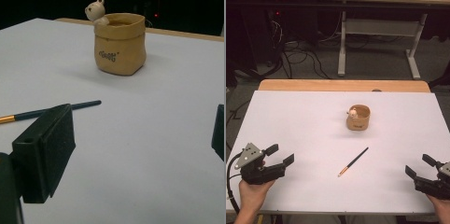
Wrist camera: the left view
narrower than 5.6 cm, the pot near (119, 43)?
no
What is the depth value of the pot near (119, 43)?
Depth: 29 cm.
